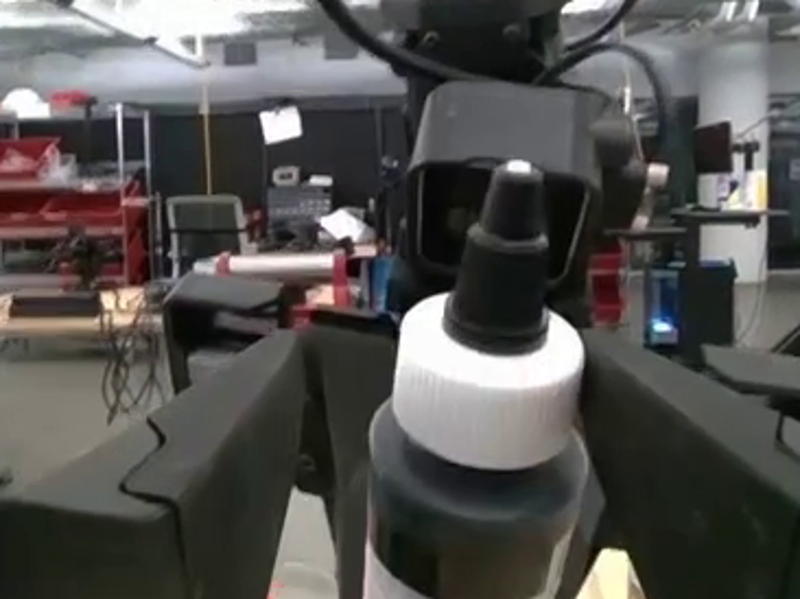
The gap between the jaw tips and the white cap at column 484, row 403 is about 0.015 m.
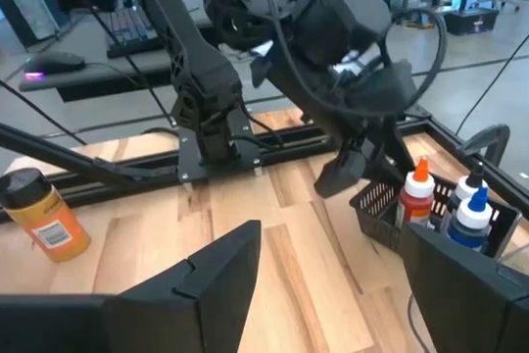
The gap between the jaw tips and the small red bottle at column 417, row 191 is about 0.230 m.
